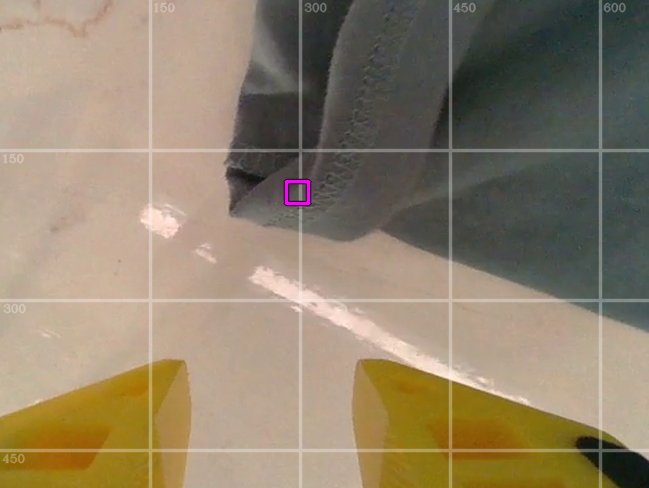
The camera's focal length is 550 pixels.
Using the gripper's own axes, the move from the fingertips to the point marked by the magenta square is 0.5 cm to the right, 2.0 cm up and 3.4 cm forward.
